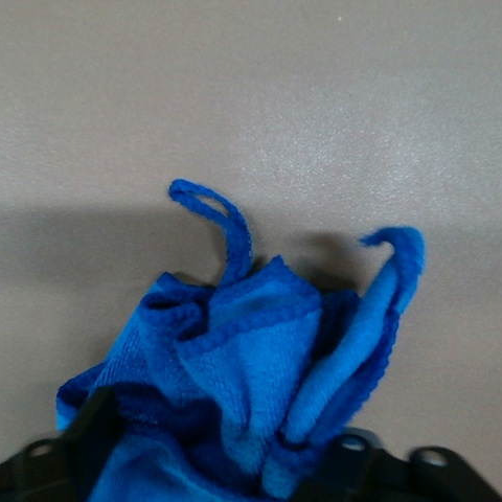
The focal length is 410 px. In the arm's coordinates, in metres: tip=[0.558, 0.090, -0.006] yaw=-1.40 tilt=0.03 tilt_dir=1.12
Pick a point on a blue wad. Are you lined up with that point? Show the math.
Blue wad: pixel (237, 377)
Where the gripper would land: (208, 399)
Error right in the image ≈ 0.014 m
Error up in the image ≈ 0.027 m
Image right, in the arm's axes = (cos(yaw), sin(yaw)) = (cos(-1.40), sin(-1.40)) = (0.170, -0.985)
Image up, in the arm's axes = (-sin(yaw), cos(yaw)) = (0.985, 0.170)
Move = error right * image right + error up * image up = 0.014 * (0.170, -0.985) + 0.027 * (0.985, 0.170) = (0.029, -0.009) m
New position = tip + move = (0.558, 0.090) + (0.029, -0.009) = (0.587, 0.081) m
Length of the move = sqrt(0.029^2 + (-0.009)^2) = 0.030 m
Lined up (within 0.02 m)? 0.030 >= 0.02, so no
